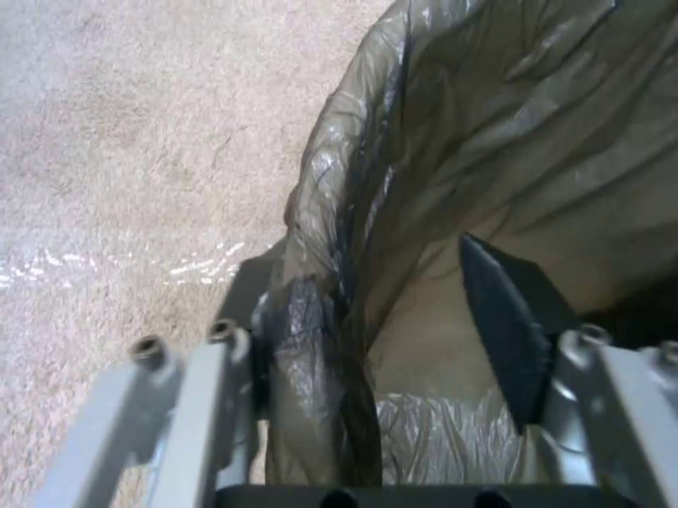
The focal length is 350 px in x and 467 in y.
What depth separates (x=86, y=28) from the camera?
0.38m

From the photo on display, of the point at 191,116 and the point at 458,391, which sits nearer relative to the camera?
the point at 458,391

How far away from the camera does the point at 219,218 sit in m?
0.32

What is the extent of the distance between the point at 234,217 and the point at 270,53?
0.17 metres

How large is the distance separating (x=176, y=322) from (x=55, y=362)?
0.09 m

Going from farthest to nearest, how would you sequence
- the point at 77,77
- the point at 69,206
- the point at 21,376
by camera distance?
the point at 77,77 → the point at 69,206 → the point at 21,376

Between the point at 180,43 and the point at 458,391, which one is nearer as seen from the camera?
the point at 458,391

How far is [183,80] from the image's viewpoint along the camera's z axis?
14.51 inches

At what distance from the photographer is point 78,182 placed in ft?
1.03

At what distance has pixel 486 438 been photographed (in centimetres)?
29.8

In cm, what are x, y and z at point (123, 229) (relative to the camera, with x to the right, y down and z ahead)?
(-19.0, -1.9, 30.5)

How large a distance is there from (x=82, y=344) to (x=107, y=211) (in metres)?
0.09

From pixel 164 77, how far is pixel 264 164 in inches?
5.29

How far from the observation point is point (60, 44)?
36.6 centimetres

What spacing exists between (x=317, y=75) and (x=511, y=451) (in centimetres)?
34.6

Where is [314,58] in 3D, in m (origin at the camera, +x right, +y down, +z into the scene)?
(-0.027, -0.176, 0.404)

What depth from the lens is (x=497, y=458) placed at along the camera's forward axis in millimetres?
295

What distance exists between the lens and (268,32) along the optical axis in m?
0.41

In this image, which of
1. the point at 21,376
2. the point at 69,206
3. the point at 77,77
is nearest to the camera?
the point at 21,376

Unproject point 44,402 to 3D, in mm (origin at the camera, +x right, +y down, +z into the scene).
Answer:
(-225, 83, 263)

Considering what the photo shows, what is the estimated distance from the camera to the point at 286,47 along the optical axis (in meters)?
0.40

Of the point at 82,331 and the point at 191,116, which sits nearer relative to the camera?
the point at 82,331

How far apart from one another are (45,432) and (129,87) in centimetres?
25.3
